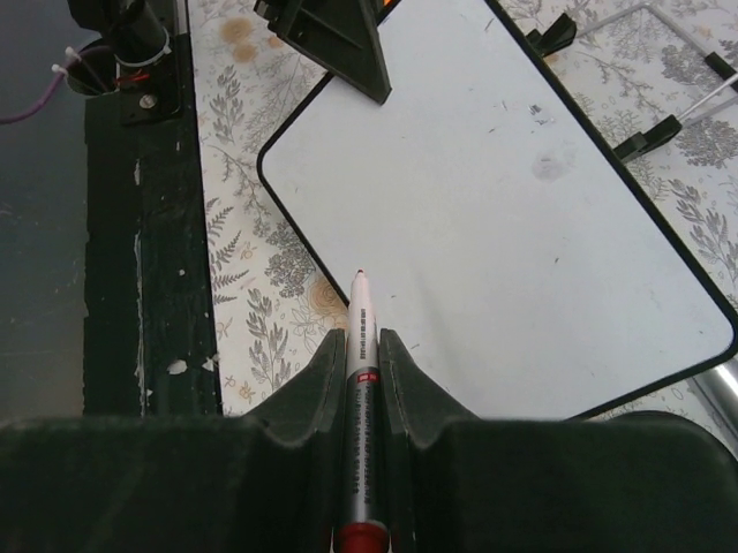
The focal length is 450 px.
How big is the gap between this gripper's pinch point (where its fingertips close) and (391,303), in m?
0.191

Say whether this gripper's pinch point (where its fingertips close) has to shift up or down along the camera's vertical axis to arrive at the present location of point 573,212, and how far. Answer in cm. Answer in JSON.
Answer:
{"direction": "up", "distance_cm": 6.0}

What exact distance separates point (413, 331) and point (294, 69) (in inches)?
13.48

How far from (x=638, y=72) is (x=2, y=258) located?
67.8 centimetres

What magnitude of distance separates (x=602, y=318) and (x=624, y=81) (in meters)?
0.322

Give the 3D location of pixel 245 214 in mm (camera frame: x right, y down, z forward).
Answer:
(-122, -66, 444)

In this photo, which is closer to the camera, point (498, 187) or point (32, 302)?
point (498, 187)

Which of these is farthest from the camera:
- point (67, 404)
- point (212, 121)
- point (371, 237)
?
point (212, 121)

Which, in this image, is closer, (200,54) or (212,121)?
(212,121)

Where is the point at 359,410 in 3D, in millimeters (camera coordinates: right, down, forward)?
(-2, 29, 101)

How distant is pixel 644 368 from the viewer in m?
0.267

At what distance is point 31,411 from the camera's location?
0.395 metres

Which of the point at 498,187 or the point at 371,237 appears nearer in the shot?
the point at 498,187

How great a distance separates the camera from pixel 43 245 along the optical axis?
453 millimetres

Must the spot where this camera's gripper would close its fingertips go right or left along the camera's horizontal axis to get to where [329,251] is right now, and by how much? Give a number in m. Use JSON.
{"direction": "left", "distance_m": 0.030}

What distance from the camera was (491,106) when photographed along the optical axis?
11.04 inches

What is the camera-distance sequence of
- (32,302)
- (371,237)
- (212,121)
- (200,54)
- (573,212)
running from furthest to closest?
(200,54) → (212,121) → (32,302) → (371,237) → (573,212)

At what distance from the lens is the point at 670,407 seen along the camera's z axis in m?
0.351

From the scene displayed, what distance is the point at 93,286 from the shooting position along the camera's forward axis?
1.417ft

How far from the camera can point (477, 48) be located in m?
0.277

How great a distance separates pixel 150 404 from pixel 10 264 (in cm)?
22.0

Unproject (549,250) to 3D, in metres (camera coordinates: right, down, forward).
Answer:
(0.112, -0.019, 0.280)

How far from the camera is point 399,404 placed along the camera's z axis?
0.276 feet

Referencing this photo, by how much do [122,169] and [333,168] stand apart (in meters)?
0.276

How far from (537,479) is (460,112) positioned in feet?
0.951

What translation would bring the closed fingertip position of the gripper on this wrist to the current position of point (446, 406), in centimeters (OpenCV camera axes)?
(1.6, 0.4, -6.5)

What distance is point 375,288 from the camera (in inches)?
13.60
